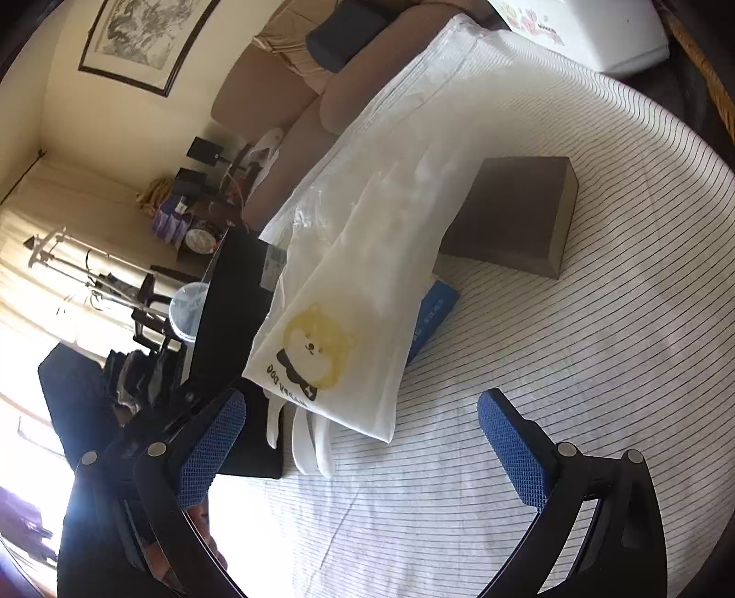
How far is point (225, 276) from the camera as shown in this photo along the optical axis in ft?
1.090

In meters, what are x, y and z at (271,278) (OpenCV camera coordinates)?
(-0.127, -0.039, 0.386)

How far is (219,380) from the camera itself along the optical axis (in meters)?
0.270

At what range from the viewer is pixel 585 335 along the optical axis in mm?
107

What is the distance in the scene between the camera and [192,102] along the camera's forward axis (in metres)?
1.197

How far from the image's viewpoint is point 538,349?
12.6cm

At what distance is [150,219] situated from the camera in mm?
1623

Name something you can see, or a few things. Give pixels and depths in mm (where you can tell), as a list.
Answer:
- bag (348, 285)
- blue-edged box (434, 317): 181 mm
- brown block (514, 216): 136 mm

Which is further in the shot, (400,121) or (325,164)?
(325,164)

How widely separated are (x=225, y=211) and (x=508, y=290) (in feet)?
4.411

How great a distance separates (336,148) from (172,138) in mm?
1780

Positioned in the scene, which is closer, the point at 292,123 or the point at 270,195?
the point at 270,195

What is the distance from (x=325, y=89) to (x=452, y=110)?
40.50 inches

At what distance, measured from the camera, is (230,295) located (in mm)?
327

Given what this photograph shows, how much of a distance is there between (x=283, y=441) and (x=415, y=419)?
0.622 ft

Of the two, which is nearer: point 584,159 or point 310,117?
point 584,159

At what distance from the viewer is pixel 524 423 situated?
0.261 ft

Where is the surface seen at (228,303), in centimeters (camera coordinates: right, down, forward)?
(-16.3, -0.2, 32.1)
